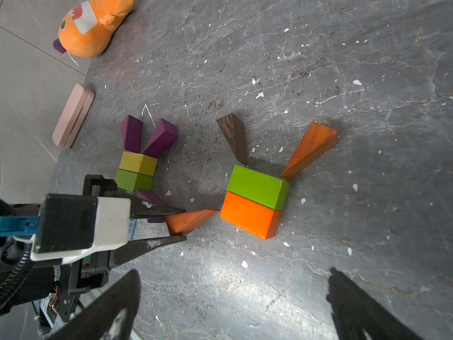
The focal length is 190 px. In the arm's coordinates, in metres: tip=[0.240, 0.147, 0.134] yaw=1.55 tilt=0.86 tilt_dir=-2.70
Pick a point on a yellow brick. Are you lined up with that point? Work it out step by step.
Yellow brick: pixel (138, 162)
Where the gripper would land if lowered straight down: (293, 253)
Gap right in the picture: about -0.232 m
Gap up in the picture: about 0.118 m
Picture right, in the arm's axes = (cos(yaw), sin(yaw)) = (cos(1.55), sin(1.55)) = (0.021, 1.000)
Picture up, in the arm's axes = (-sin(yaw), cos(yaw)) = (-1.000, 0.021)
Move = gap right * picture right + gap up * picture up = -0.232 * (0.021, 1.000) + 0.118 * (-1.000, 0.021) = (-0.123, -0.230) m
New position = tip + move = (0.240, 0.147) + (-0.123, -0.230) = (0.117, -0.083) m
Distance to move = sqrt((-0.123)^2 + (-0.230)^2) = 0.261 m
Lined up (within 0.02 m)? 0.261 >= 0.02, so no
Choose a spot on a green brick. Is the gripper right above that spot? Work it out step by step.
Green brick: pixel (133, 179)
Where the gripper would land if lowered straight down: (293, 253)
Gap right in the picture: about -0.241 m
Gap up in the picture: about 0.094 m
Picture right, in the arm's axes = (cos(yaw), sin(yaw)) = (cos(1.55), sin(1.55)) = (0.021, 1.000)
Picture up, in the arm's axes = (-sin(yaw), cos(yaw)) = (-1.000, 0.021)
Move = gap right * picture right + gap up * picture up = -0.241 * (0.021, 1.000) + 0.094 * (-1.000, 0.021) = (-0.099, -0.239) m
New position = tip + move = (0.240, 0.147) + (-0.099, -0.239) = (0.141, -0.092) m
Distance to move = sqrt((-0.099)^2 + (-0.239)^2) = 0.259 m
Lined up (within 0.02 m)? 0.259 >= 0.02, so no
